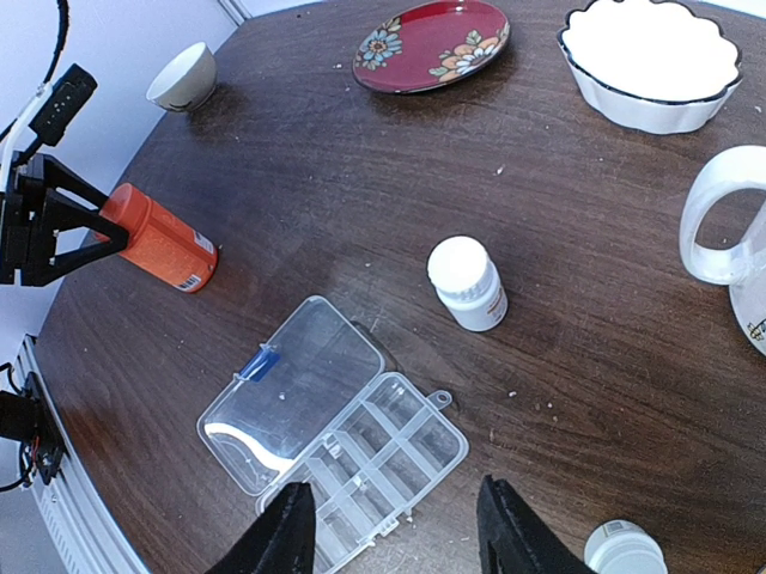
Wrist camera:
Prompt: Using column numbers that increase to the right, is the column of the white bottle at [463, 275] the bigger number compared with the cream mug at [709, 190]?
Response: No

Prompt: Nudge the cream mug a little rightward in the picture: are the white bottle at [463, 275] and the cream mug then further apart or closer together?
Response: Further apart

Prompt: At a constant speed, which of the orange bottle at [165, 248] or the cream mug would the camera reach sooner if heading straight for it?
Response: The cream mug

Prompt: If you kept only the pixel columns with index below width / 2, would the orange bottle at [165, 248] still be visible?
Response: Yes

